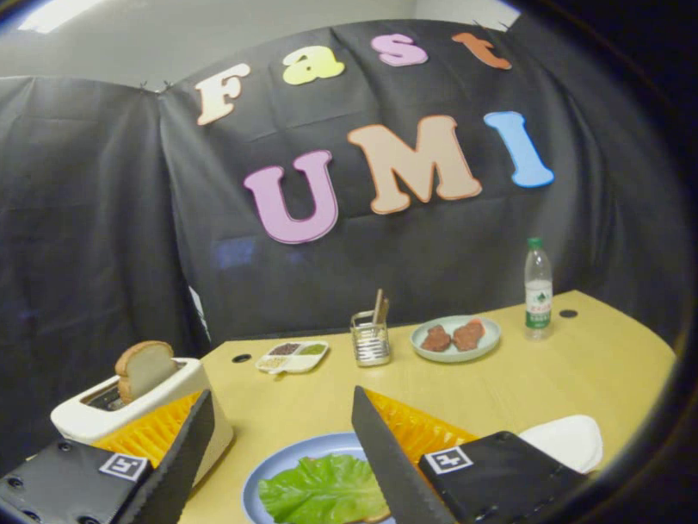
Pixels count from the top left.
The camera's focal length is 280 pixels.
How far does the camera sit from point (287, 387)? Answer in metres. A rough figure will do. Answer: Looks like 0.51 m.
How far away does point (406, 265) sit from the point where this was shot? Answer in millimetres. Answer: Point (406, 265) sits about 882 mm away.
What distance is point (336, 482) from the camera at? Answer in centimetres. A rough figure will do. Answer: Approximately 22 cm.
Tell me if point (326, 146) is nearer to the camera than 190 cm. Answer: yes
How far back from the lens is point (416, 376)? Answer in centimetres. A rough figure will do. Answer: I'd say 49 cm.
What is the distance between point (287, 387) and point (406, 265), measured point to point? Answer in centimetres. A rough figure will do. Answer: That's roughly 55 cm.
